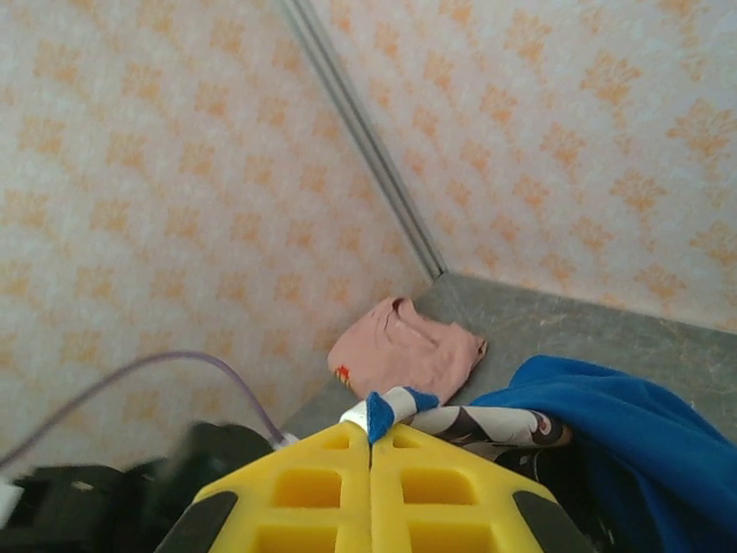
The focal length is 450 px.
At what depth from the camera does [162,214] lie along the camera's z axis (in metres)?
0.647

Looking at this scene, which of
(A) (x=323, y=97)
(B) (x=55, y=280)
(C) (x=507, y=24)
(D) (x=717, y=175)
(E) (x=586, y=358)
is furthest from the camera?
(A) (x=323, y=97)

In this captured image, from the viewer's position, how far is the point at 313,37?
70.7 centimetres

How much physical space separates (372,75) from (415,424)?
681mm

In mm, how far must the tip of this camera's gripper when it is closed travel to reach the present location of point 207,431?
271

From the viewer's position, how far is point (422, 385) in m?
0.596

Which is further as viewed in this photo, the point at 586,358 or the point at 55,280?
the point at 55,280

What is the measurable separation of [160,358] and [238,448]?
414mm

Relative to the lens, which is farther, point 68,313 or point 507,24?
point 68,313

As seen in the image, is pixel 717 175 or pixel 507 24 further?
pixel 507 24

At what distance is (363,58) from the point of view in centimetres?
67.5

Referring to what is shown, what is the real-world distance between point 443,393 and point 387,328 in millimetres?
177

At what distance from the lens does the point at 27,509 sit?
0.284 m

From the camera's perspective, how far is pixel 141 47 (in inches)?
23.76

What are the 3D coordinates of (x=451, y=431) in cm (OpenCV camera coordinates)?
(1.7, 3.4, 9.7)

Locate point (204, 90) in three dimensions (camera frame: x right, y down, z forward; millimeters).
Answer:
(-246, -266, 652)

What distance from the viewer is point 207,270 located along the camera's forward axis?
692 millimetres

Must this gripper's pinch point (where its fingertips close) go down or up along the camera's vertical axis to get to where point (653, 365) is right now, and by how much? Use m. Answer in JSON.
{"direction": "down", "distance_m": 0.066}

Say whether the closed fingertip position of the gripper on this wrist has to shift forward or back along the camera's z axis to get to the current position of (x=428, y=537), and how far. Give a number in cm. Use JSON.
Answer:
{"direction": "back", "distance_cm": 3.5}

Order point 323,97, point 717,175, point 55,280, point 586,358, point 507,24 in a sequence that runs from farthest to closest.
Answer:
point 323,97 > point 55,280 > point 586,358 > point 507,24 > point 717,175

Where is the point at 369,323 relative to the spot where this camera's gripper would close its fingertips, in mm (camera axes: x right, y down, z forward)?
(-7, 51, 680)

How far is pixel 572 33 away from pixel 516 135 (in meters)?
0.143

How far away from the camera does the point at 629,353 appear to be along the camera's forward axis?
1.677ft

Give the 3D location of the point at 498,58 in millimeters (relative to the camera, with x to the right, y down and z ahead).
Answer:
(140, -240, 500)

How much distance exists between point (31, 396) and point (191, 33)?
1.783ft

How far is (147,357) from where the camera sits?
66.5cm

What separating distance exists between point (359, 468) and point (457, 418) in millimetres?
35
